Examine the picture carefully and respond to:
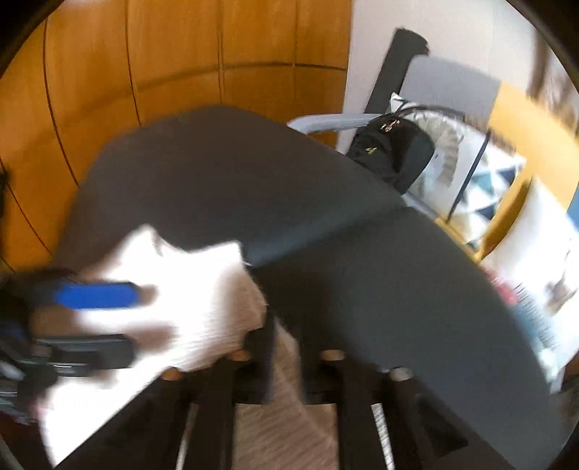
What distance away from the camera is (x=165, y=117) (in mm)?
702

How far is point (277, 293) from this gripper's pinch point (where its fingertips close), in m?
0.069

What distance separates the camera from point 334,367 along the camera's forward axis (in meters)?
0.074

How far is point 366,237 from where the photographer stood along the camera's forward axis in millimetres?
245

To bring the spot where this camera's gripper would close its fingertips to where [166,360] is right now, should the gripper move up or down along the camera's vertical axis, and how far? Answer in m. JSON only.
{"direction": "down", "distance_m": 0.038}

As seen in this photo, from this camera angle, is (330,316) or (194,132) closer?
(330,316)

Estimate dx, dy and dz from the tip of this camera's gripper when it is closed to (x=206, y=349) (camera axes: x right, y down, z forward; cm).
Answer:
(-5.4, 2.9, 0.5)

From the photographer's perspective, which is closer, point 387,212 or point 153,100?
point 387,212

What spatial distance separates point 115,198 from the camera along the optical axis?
0.308m

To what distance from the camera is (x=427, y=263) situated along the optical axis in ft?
0.721

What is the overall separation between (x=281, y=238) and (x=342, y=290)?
3.45 inches

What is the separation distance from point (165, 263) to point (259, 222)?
118 mm

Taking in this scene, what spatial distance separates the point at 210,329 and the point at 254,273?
3.12 inches

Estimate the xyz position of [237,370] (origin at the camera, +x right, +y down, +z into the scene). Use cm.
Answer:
(-1.8, 4.4, 7.4)

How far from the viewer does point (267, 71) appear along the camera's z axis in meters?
0.788

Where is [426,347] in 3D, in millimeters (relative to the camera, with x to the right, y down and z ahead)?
(128, 85, 158)

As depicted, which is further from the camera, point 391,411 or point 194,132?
point 194,132

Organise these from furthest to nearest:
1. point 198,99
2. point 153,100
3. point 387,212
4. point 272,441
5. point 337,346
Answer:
point 198,99 → point 153,100 → point 387,212 → point 337,346 → point 272,441

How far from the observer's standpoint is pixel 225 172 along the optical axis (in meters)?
0.337

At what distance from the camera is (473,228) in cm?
46.1

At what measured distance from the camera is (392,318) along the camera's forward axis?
180mm

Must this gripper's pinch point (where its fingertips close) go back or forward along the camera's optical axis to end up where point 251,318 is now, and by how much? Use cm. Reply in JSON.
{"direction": "forward", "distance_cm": 2.3}

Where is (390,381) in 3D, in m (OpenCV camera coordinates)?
(0.040, 0.048, 0.067)

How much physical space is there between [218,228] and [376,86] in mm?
987

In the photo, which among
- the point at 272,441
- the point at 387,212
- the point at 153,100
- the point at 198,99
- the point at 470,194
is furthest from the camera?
the point at 198,99

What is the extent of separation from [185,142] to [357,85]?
1110 mm

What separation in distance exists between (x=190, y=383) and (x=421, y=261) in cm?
24.9
